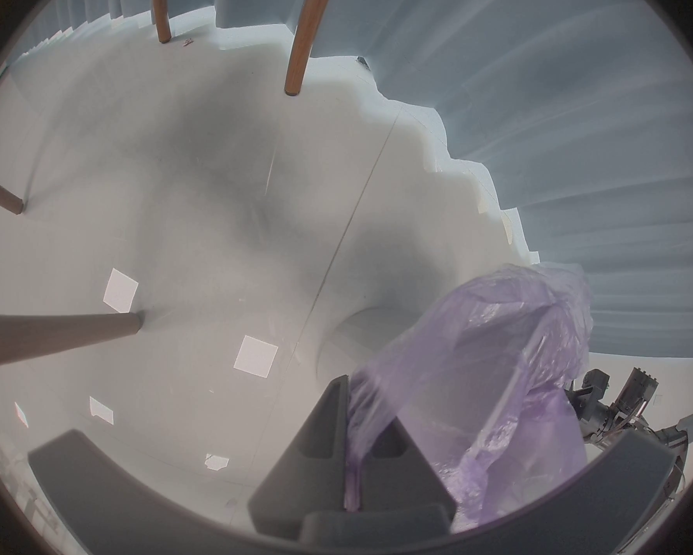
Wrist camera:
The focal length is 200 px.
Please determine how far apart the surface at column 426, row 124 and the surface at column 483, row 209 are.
26.7 centimetres
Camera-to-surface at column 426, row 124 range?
38.4 centimetres
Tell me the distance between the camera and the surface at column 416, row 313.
35.7 centimetres
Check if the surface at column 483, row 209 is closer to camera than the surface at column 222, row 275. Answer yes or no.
no
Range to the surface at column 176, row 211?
20.8 centimetres
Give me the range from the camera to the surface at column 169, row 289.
20.6 centimetres
